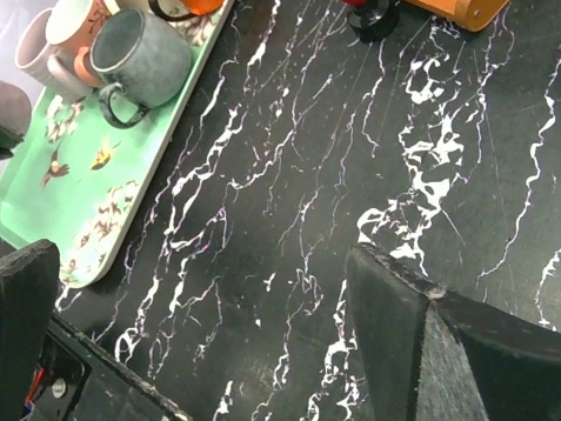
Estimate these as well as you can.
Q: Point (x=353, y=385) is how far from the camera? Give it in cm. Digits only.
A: 37.0
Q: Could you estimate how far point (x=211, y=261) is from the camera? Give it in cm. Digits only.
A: 47.2
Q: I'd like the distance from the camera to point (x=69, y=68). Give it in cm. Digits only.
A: 60.3
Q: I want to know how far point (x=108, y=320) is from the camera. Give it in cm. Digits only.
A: 51.7
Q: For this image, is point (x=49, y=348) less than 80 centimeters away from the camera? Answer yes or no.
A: yes
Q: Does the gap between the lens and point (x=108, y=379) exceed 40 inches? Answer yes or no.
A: no
